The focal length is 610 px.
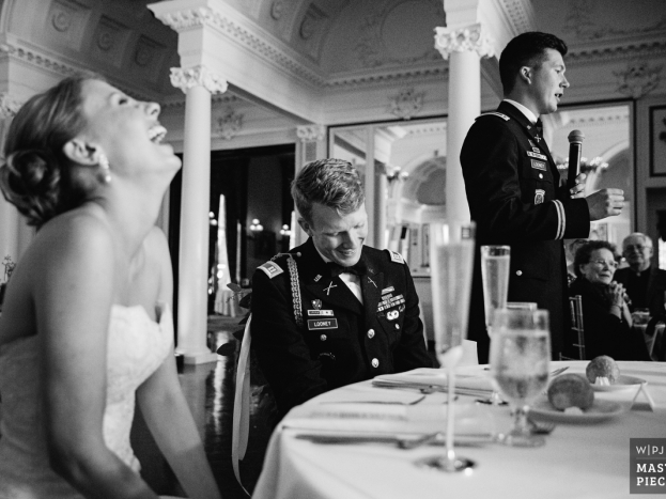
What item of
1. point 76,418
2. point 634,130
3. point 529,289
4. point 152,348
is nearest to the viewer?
point 76,418

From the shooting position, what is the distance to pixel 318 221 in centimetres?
182

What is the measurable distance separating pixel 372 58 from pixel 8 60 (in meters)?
5.59

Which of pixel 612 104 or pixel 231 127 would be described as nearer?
pixel 612 104

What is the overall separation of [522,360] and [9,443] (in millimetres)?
898

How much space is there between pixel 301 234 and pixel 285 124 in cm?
210

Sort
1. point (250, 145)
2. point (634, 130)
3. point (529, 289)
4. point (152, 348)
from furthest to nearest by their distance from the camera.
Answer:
point (250, 145) > point (634, 130) > point (529, 289) > point (152, 348)

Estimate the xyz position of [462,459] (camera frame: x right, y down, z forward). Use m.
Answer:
(0.18, 0.29, 0.85)

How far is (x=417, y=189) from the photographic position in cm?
1594

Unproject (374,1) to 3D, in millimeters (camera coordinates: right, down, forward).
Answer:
(689, -4099, 10154)

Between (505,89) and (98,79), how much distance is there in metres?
1.73

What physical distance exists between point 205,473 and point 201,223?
6.74 metres

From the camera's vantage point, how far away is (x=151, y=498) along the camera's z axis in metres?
1.03

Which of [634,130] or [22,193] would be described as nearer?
[22,193]

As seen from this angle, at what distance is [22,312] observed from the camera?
1.05m

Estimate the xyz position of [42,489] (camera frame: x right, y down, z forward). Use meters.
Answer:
(-0.51, 0.42, 1.08)

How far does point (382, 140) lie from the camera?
11.9 m

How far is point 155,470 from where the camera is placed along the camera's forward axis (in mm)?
3286

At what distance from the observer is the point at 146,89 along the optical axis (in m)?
11.4

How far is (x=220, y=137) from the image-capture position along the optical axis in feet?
38.5

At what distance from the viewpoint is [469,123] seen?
20.5 feet

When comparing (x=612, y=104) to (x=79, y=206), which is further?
(x=612, y=104)

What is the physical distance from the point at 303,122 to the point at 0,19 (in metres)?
4.73
